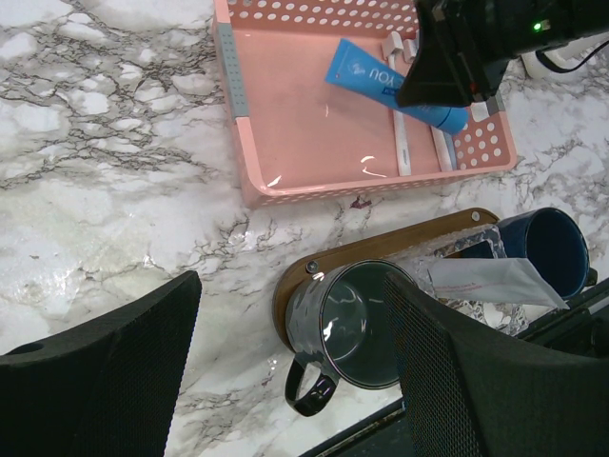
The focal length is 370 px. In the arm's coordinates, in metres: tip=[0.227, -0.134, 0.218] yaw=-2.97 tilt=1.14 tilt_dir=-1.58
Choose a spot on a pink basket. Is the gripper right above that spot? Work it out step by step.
Pink basket: at (314, 140)
Spot straight below the gripper: (215, 302)
Gap right in the picture: about 0.093 m
Gap up in the picture: about 0.172 m
Picture right, in the arm's axes = (cos(yaw), sin(yaw)) = (cos(-2.97), sin(-2.97)) = (-0.985, -0.171)
Picture up, in the arm's axes = (-sin(yaw), cos(yaw)) = (0.171, -0.985)
Move = gap right * picture right + gap up * picture up = 0.093 * (-0.985, -0.171) + 0.172 * (0.171, -0.985) = (-0.062, -0.185) m
Goal = tip + move = (0.227, -0.134) + (-0.062, -0.185) = (0.165, -0.319) m
Length of the move = sqrt((-0.062)^2 + (-0.185)^2) = 0.195 m
Lined up (within 0.02 m)? 0.195 >= 0.02, so no
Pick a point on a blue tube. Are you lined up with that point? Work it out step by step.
Blue tube: at (356, 70)
Spot straight below the gripper: (215, 302)
Gap right in the picture: about 0.109 m
Gap up in the picture: about 0.217 m
Picture right, in the arm's axes = (cos(yaw), sin(yaw)) = (cos(-2.97), sin(-2.97)) = (-0.985, -0.171)
Picture up, in the arm's axes = (-sin(yaw), cos(yaw)) = (0.171, -0.985)
Move = gap right * picture right + gap up * picture up = 0.109 * (-0.985, -0.171) + 0.217 * (0.171, -0.985) = (-0.070, -0.232) m
Goal = tip + move = (0.227, -0.134) + (-0.070, -0.232) = (0.157, -0.366) m
Length of the move = sqrt((-0.070)^2 + (-0.232)^2) = 0.242 m
Lined up (within 0.02 m)? 0.242 >= 0.02, so no
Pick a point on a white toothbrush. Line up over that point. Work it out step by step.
White toothbrush: at (392, 45)
Spot straight below the gripper: (215, 302)
Gap right in the picture: about 0.183 m
Gap up in the picture: about 0.301 m
Picture right, in the arm's axes = (cos(yaw), sin(yaw)) = (cos(-2.97), sin(-2.97)) = (-0.985, -0.171)
Picture up, in the arm's axes = (-sin(yaw), cos(yaw)) = (0.171, -0.985)
Move = gap right * picture right + gap up * picture up = 0.183 * (-0.985, -0.171) + 0.301 * (0.171, -0.985) = (-0.129, -0.328) m
Goal = tip + move = (0.227, -0.134) + (-0.129, -0.328) = (0.098, -0.462) m
Length of the move = sqrt((-0.129)^2 + (-0.328)^2) = 0.352 m
Lined up before moving (within 0.02 m)? 0.352 >= 0.02, so no
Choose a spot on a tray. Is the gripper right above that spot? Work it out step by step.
Tray: at (379, 247)
Spot straight below the gripper: (215, 302)
Gap right in the picture: about 0.155 m
Gap up in the picture: about 0.057 m
Picture right, in the arm's axes = (cos(yaw), sin(yaw)) = (cos(-2.97), sin(-2.97)) = (-0.985, -0.171)
Picture up, in the arm's axes = (-sin(yaw), cos(yaw)) = (0.171, -0.985)
Move = gap right * picture right + gap up * picture up = 0.155 * (-0.985, -0.171) + 0.057 * (0.171, -0.985) = (-0.143, -0.083) m
Goal = tip + move = (0.227, -0.134) + (-0.143, -0.083) = (0.084, -0.217) m
Length of the move = sqrt((-0.143)^2 + (-0.083)^2) = 0.165 m
Lined up (within 0.02 m)? 0.165 >= 0.02, so no
